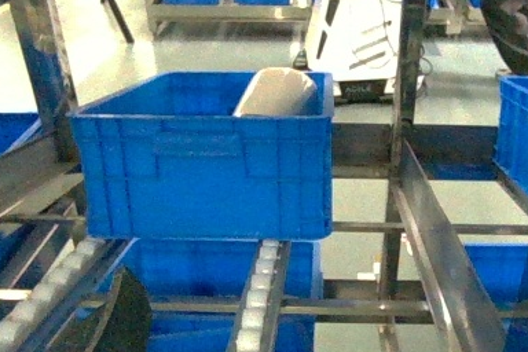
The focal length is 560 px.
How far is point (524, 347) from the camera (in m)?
0.35
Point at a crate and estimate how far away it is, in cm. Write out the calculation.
Position in the image: (178, 169)
Edge pixels: (81, 156), (330, 156)
Span in pixels = 330 - 81 = 249 px
True span ~ 30.2 cm
Distance from the camera = focal length * true span / span in pixels = 560 * 30.2 / 249 = 67.9 cm
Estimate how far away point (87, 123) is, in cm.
65.3
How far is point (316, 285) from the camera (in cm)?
117.5
